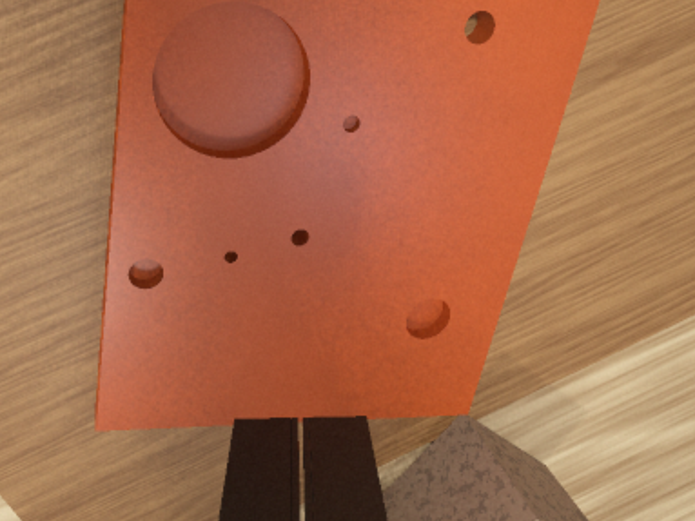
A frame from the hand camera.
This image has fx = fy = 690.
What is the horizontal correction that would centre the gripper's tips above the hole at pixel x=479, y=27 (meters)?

0.109

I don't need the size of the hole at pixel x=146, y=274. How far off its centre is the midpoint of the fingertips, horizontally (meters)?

0.034

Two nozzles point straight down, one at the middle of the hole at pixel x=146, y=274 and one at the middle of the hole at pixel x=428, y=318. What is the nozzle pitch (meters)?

0.115

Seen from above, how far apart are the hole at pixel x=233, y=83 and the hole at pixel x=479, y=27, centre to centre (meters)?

0.086

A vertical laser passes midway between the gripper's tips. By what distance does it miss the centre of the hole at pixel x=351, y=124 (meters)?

0.056

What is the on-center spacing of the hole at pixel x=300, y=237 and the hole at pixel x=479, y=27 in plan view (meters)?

0.095

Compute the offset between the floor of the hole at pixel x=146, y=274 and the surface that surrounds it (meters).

0.007

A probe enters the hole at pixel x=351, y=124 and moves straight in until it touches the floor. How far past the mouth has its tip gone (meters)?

0.004

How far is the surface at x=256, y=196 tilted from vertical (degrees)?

90

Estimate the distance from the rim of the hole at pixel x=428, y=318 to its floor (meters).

0.007

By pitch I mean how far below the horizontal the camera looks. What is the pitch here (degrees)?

55

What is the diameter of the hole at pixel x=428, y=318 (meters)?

0.019

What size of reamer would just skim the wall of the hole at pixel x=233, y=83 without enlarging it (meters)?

0.051

